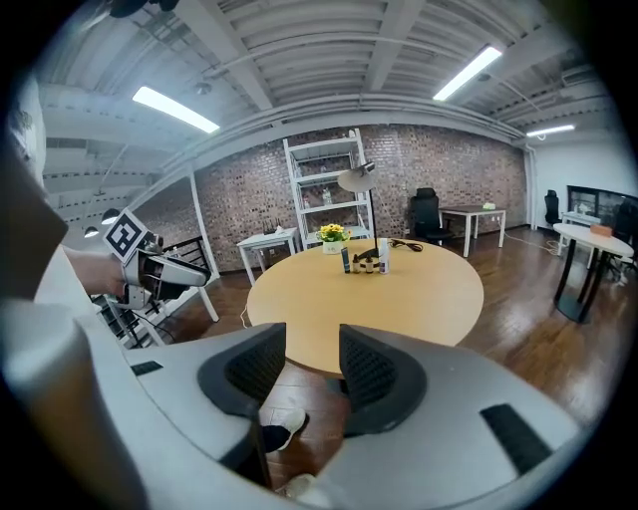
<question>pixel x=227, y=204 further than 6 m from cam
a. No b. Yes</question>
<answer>a</answer>
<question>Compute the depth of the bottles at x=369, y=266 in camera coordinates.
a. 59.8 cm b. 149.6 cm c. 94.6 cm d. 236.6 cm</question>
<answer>a</answer>
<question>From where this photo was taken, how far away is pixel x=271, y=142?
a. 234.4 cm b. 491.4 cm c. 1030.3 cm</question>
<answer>a</answer>
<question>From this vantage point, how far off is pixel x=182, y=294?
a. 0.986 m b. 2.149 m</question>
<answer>b</answer>
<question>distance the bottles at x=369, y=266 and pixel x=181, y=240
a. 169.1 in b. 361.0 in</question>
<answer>a</answer>
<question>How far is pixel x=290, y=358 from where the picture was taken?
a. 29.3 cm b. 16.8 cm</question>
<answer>a</answer>
